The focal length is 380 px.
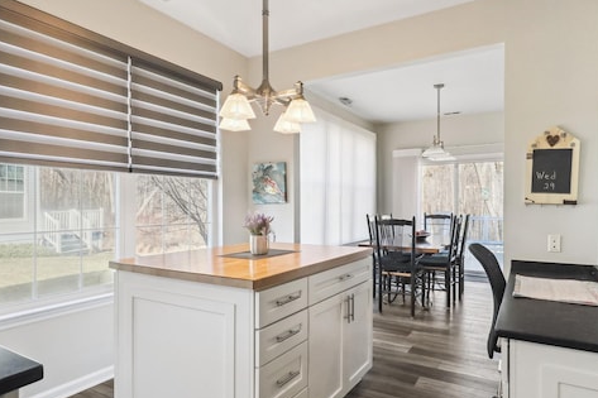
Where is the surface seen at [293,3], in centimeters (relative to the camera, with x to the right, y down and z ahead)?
(-3, -150, 293)

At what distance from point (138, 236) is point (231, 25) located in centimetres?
193

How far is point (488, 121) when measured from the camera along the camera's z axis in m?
6.07

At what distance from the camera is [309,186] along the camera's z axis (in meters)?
4.88

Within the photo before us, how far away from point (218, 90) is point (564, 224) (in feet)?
9.80

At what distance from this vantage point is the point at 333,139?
17.8 ft

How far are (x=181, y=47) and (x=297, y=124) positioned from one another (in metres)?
1.55

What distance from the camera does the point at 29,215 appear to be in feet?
8.07

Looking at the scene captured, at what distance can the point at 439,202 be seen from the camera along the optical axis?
6.66 m

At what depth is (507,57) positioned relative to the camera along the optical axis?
2632mm

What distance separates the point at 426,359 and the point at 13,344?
2.79m

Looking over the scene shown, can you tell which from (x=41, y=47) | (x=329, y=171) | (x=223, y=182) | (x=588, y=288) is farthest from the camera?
(x=329, y=171)

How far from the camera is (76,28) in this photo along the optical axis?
2520 millimetres

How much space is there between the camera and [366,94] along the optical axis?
16.8 feet

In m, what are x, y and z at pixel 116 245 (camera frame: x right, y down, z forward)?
(-1.35, 0.35, 2.90)

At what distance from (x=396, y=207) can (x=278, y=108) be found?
375 centimetres

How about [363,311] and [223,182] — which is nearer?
[363,311]

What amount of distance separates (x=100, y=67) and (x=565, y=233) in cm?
328

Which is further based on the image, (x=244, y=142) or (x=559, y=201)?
(x=244, y=142)

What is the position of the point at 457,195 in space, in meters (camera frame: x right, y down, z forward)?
(2.74, -0.07, 6.53)

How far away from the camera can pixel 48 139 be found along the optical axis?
7.89 feet

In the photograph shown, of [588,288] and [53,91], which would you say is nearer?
[588,288]

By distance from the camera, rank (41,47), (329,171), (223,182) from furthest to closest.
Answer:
(329,171) → (223,182) → (41,47)
